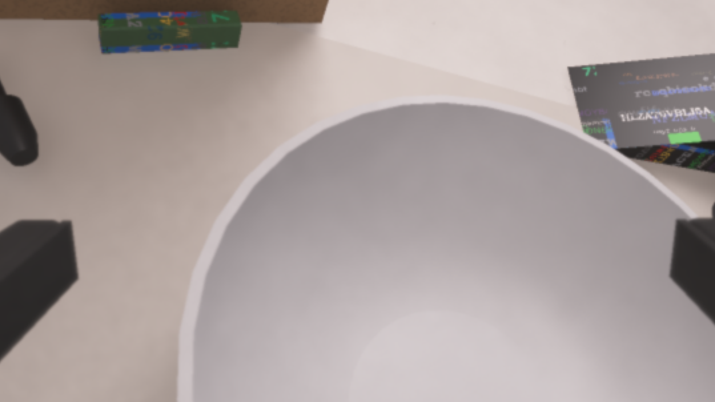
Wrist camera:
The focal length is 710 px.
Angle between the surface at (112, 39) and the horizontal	90°
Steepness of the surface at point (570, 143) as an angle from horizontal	77°
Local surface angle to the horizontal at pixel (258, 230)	65°
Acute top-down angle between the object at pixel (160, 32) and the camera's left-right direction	19°
